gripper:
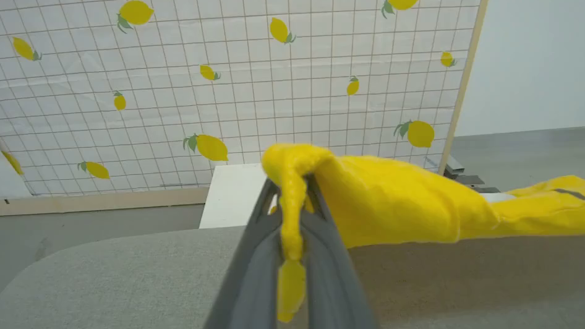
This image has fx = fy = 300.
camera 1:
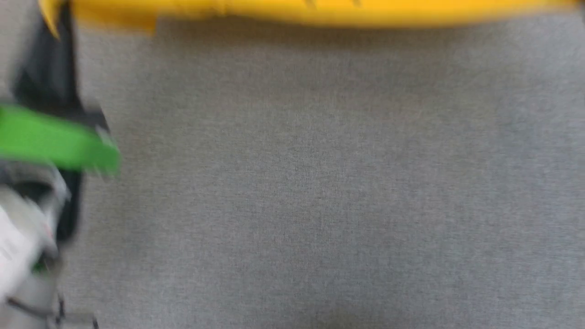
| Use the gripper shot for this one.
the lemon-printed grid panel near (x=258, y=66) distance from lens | 710 mm |
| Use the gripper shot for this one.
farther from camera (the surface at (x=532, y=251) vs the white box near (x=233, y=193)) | the white box near (x=233, y=193) |
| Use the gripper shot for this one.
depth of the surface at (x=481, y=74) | 950 mm |
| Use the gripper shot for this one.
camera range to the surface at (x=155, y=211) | 915 mm |
